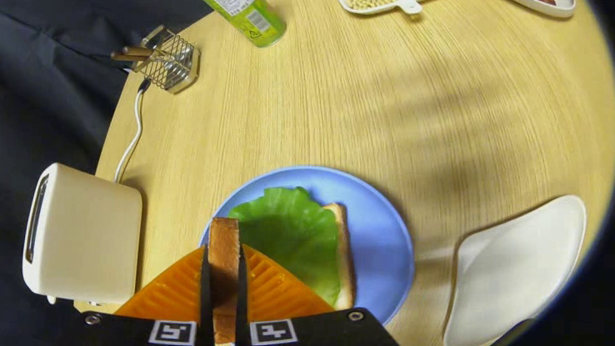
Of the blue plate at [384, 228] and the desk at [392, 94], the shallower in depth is the blue plate.
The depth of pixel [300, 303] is 10 centimeters.
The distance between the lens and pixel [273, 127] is 31 centimeters.
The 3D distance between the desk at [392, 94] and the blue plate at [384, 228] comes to 14 centimeters.
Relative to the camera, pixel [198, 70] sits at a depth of 43 centimeters.
